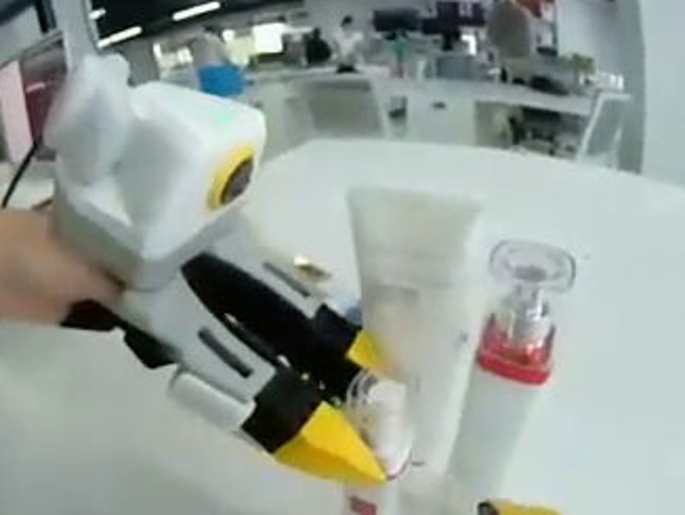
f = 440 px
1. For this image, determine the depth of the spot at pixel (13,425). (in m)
Roughly 0.299m.
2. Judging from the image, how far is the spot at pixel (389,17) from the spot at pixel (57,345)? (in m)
Estimated: 5.483m.
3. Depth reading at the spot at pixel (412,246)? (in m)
The camera is 0.196m from the spot at pixel (412,246).
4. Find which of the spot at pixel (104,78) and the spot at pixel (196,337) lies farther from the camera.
I'd go with the spot at pixel (196,337).
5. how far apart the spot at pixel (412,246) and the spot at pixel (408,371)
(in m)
I get 0.063m.
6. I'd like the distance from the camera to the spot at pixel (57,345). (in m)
Its depth is about 0.414m.
